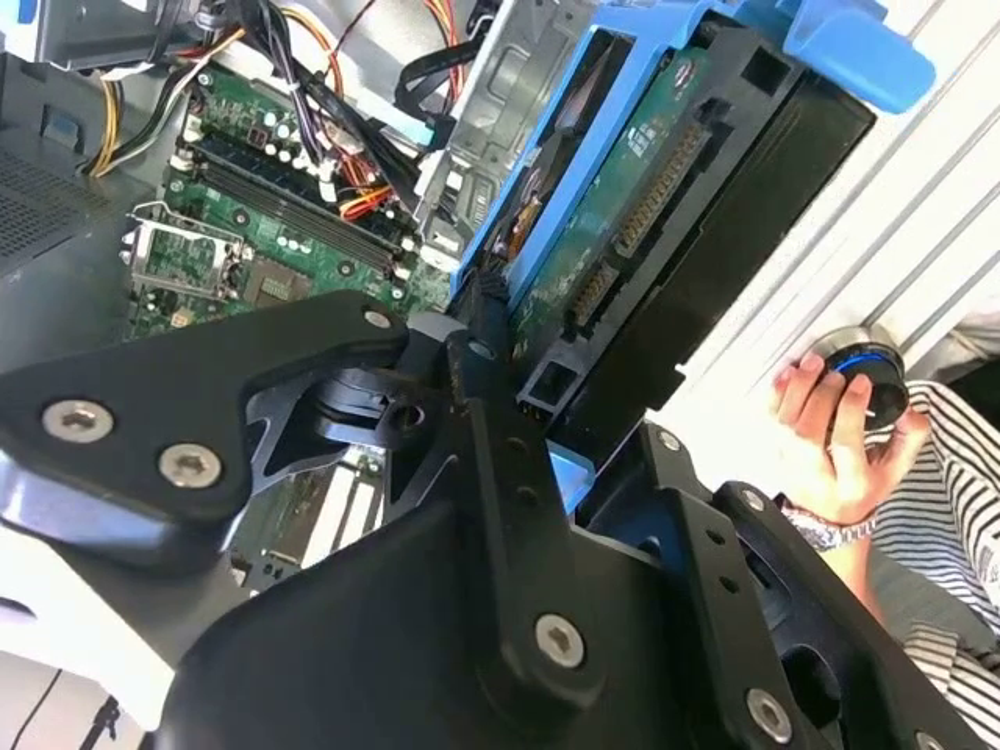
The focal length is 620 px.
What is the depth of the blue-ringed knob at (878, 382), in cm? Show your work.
Physical size ≈ 7.1 cm
Edge pixels: (841, 329), (900, 414)
Size in pixels = √((900 - 841)² + (414 - 329)²) = 103 px
Depth = focal length × physical size / size in pixels = 620 × 7.1 / 103 = 42.7 cm
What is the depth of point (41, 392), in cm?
6.4
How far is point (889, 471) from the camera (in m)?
0.463
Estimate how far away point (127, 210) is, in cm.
37.9
